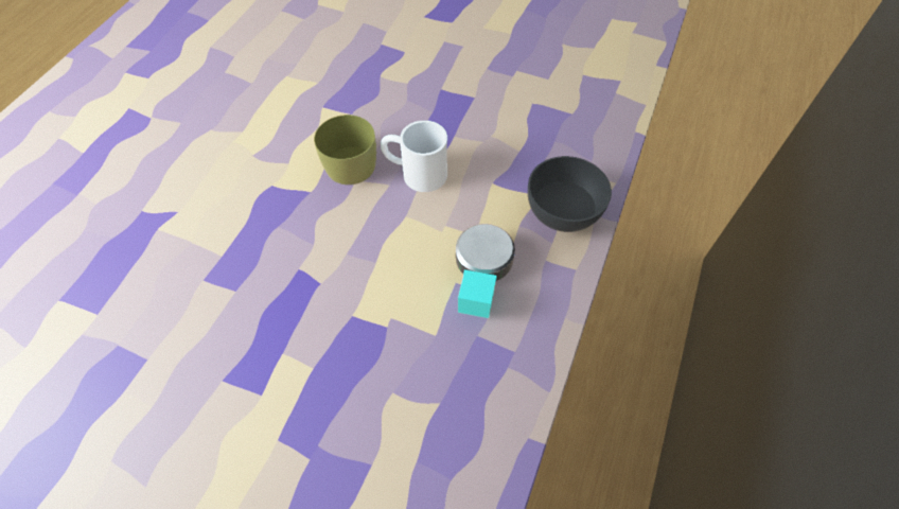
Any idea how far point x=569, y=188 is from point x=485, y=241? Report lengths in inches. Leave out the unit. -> 7.3
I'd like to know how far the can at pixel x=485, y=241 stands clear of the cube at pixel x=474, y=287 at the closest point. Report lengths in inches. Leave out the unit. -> 0.3
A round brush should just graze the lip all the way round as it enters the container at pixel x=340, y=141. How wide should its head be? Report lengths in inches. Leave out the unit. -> 3.6
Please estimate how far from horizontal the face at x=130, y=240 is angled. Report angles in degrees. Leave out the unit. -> 0
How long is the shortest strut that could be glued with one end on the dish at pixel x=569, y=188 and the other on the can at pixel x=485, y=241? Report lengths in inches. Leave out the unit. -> 2.2
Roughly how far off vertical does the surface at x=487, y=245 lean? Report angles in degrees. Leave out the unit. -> 90
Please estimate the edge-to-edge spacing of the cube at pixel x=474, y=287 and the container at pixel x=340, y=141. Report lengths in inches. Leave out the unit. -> 9.6
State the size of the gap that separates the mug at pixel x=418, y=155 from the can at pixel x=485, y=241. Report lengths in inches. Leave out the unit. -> 4.2
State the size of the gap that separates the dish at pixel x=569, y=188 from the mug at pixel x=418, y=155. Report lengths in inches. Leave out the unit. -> 5.1
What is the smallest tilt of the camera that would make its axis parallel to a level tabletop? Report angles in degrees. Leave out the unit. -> 58
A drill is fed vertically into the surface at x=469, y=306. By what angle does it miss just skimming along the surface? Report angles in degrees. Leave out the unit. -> 0
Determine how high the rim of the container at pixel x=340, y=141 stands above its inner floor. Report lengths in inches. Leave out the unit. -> 2.6
